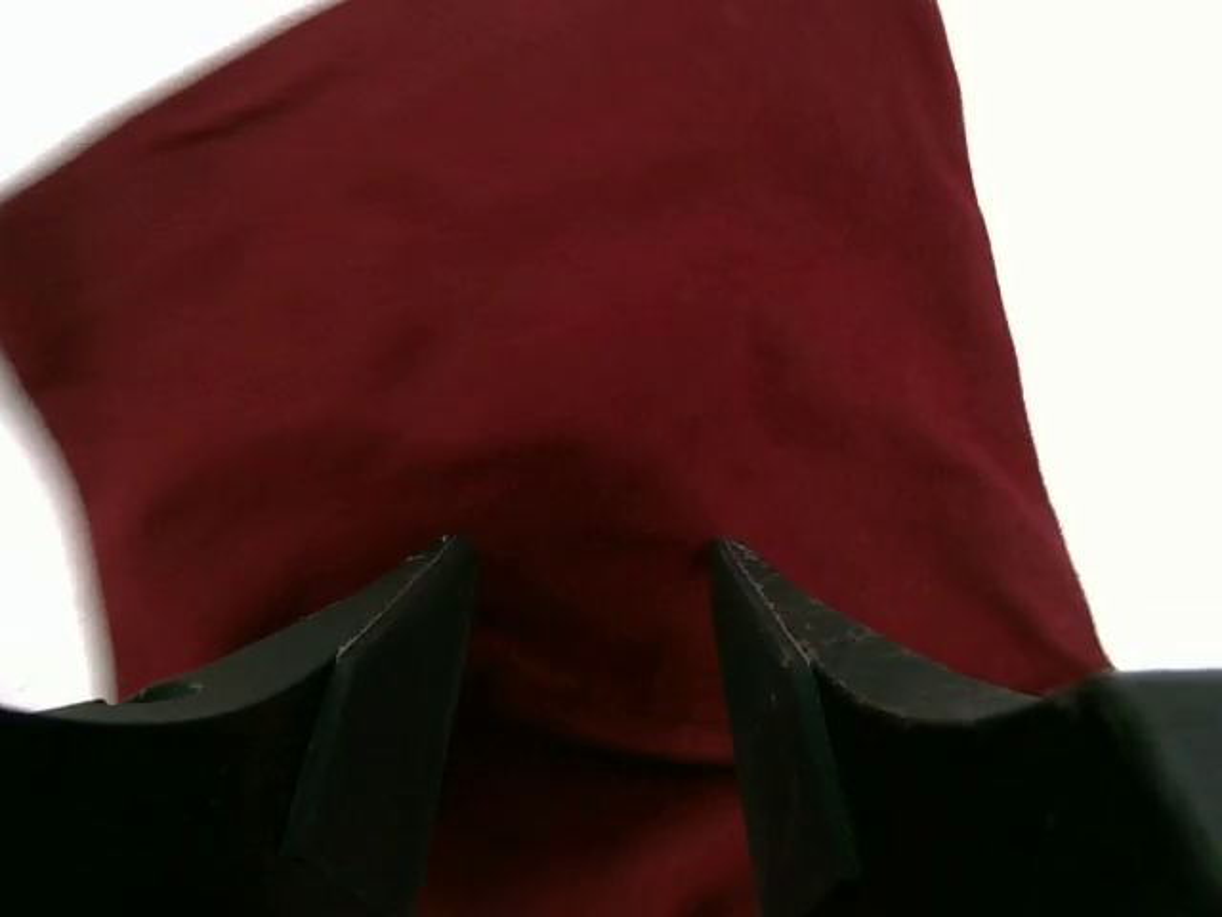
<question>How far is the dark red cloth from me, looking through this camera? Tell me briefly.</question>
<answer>About 13.8 cm.</answer>
